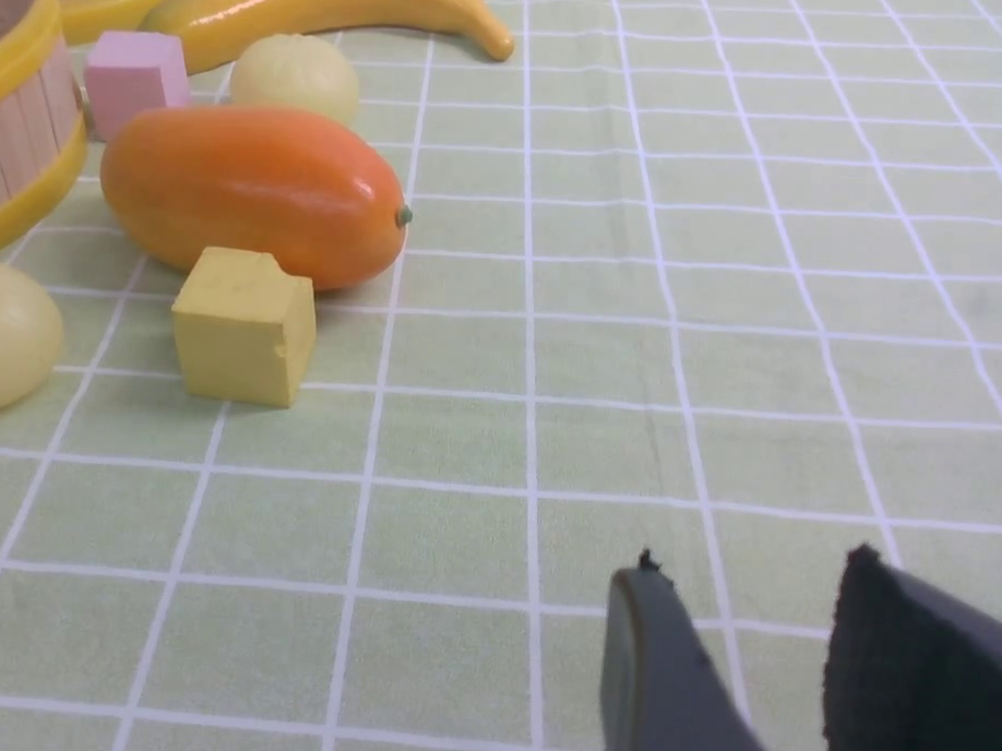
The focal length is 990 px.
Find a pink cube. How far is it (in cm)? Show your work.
Location: (135, 66)
Edges: (86, 91), (184, 67)
Size in the image = sqrt((184 - 86)^2 + (91 - 67)^2) = 101 px
Actual size ≈ 4.3 cm
Depth = focal length * actual size / size in the image = 990 * 4.3 / 101 = 42.1 cm
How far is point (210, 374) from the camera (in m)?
0.31
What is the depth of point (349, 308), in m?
0.35
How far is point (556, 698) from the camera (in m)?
0.24
